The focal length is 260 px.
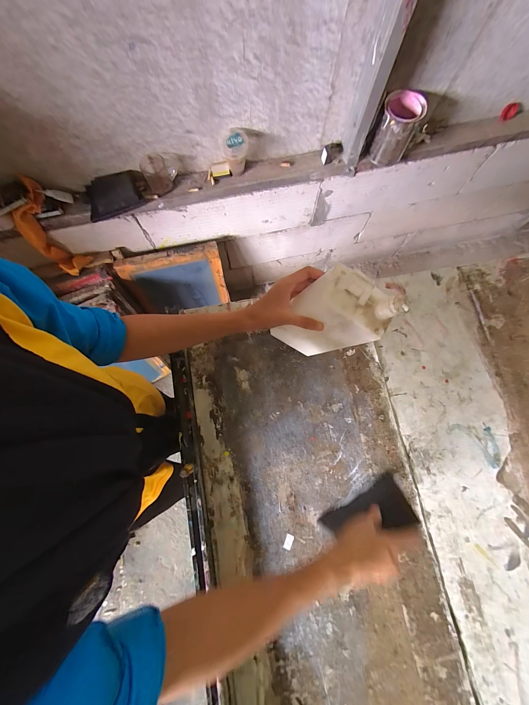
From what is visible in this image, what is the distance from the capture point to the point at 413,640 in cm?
41.0

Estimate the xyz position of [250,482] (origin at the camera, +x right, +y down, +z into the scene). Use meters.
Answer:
(-0.025, 0.232, 0.461)

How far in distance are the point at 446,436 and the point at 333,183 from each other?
0.809 metres

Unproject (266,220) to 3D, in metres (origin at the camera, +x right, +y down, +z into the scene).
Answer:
(0.007, -0.482, 0.938)

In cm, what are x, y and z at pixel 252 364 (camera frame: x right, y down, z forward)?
(-2.4, 2.3, 50.7)

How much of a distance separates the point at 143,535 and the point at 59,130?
1.458 meters

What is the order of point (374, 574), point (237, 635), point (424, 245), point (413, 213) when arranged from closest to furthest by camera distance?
point (237, 635) < point (374, 574) < point (413, 213) < point (424, 245)

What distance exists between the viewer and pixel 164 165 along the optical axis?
2.382ft

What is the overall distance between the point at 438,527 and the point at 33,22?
44.80 inches

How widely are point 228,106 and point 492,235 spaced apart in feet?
5.019

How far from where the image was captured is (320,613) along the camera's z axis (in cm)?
42.0

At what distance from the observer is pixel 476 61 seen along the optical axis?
67.3 cm

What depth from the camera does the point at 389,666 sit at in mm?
405

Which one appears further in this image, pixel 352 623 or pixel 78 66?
pixel 78 66

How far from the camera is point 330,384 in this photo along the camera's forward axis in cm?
49.9

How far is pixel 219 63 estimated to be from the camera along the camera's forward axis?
55.2 cm

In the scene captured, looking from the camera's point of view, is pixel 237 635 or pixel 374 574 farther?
pixel 374 574

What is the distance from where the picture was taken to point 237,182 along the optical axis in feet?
2.544

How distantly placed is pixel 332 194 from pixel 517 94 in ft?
1.933

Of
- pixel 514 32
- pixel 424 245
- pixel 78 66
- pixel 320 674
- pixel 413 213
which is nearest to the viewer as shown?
pixel 320 674

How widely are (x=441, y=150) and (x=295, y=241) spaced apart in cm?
53.7

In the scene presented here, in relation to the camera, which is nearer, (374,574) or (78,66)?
(374,574)

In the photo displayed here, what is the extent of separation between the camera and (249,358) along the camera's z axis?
0.509 metres
